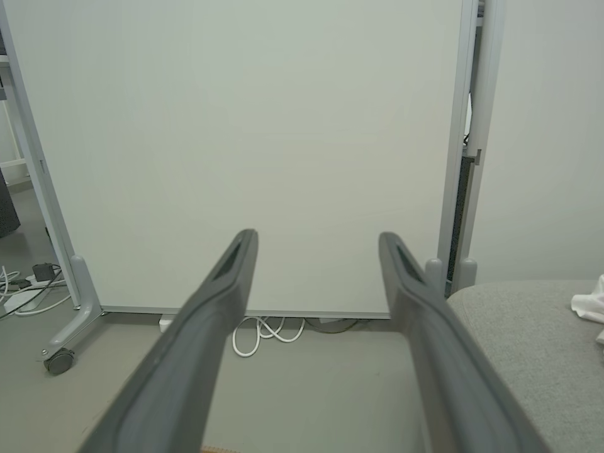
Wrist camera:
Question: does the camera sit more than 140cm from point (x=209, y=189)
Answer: no

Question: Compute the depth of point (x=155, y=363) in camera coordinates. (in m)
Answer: 0.064

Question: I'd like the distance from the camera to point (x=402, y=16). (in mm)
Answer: 558

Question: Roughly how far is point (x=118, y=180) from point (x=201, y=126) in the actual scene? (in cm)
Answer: 26.3

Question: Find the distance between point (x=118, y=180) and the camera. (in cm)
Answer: 77.4

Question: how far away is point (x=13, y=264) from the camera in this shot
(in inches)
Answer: 56.5

